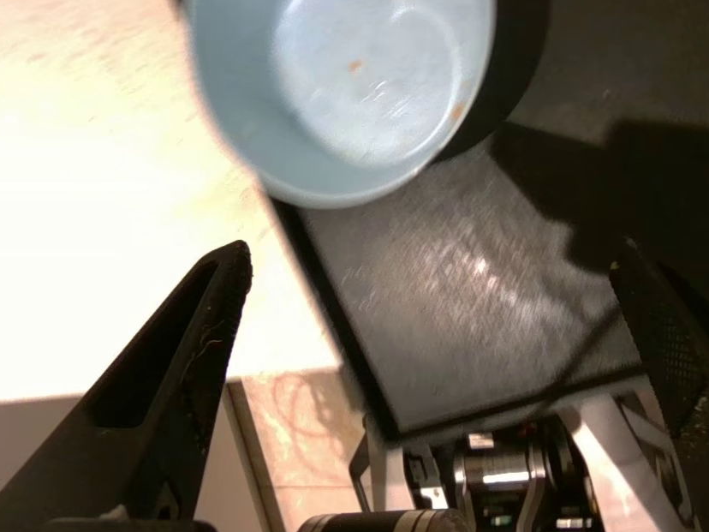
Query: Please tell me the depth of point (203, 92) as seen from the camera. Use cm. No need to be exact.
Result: I'd say 23 centimeters.
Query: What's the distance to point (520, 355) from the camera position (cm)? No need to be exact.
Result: The camera is 24 centimeters from point (520, 355).
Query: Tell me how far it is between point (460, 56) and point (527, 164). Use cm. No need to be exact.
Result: 5 centimeters
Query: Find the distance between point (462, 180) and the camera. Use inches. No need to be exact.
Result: The camera is 9 inches from point (462, 180).
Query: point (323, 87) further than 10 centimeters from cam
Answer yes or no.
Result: Yes
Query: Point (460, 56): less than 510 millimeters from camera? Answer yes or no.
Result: Yes
